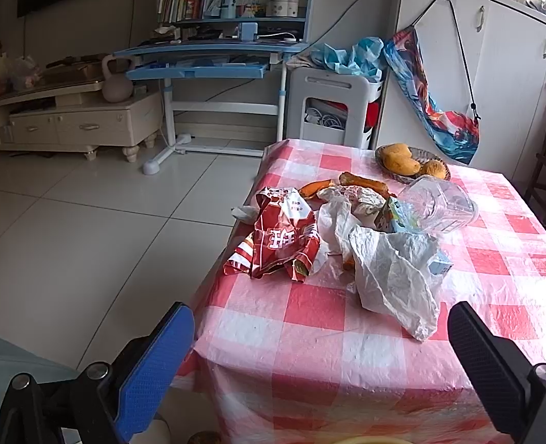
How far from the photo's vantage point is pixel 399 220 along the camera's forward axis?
1.155 feet

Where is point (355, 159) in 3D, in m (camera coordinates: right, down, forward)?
(0.155, -0.120, 0.581)

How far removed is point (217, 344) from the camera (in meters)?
0.259

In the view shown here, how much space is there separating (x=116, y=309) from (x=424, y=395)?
2.686 feet

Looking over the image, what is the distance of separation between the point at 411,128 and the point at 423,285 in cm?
122.0

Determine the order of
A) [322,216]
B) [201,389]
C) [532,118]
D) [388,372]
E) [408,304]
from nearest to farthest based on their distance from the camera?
[388,372]
[408,304]
[201,389]
[322,216]
[532,118]

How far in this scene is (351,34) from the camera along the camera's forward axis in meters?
1.296

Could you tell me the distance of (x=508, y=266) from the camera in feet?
1.118

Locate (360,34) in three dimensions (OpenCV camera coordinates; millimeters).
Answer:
(393, -907, 1285)

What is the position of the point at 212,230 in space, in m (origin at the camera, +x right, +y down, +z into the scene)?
(-0.213, 0.031, 1.096)

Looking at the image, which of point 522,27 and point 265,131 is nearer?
point 522,27

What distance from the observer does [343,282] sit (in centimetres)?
32.7

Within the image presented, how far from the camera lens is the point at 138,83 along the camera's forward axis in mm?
1476

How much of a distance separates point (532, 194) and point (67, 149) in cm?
258.0

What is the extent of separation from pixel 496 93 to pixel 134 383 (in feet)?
5.238

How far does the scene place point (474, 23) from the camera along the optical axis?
0.947 m

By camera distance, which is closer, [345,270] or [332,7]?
[345,270]

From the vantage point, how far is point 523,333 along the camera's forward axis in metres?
0.249

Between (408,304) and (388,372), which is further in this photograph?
(408,304)

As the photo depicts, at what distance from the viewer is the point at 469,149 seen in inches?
48.02

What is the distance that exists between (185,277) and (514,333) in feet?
2.769

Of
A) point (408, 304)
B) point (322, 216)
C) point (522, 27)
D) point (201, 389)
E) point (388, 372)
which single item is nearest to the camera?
point (388, 372)

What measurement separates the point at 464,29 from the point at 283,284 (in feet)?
4.428
